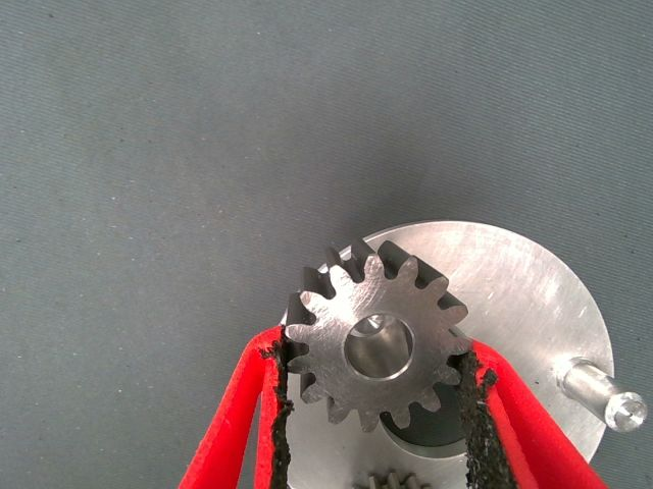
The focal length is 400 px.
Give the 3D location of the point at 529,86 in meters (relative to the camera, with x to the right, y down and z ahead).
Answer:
(0.070, -0.059, 0.141)

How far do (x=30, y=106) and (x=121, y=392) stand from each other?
0.11 meters

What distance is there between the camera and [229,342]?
148mm

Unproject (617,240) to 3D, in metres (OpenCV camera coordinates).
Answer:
(0.109, -0.003, 0.151)

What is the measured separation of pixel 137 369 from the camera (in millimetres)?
148

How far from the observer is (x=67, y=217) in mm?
139

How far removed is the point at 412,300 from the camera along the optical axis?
83 mm

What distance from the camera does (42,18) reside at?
12.9 cm

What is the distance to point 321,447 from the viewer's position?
5.83 inches

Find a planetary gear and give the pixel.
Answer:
[378, 341]

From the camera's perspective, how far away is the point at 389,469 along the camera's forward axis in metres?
0.15

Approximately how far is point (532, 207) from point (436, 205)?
3.7cm

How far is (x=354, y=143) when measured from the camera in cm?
14.1

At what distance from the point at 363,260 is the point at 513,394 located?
0.126 feet

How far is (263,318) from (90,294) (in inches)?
2.49

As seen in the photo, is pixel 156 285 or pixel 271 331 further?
pixel 156 285

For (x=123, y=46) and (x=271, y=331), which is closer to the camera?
(x=271, y=331)

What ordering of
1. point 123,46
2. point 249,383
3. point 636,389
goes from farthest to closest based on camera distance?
point 636,389, point 123,46, point 249,383
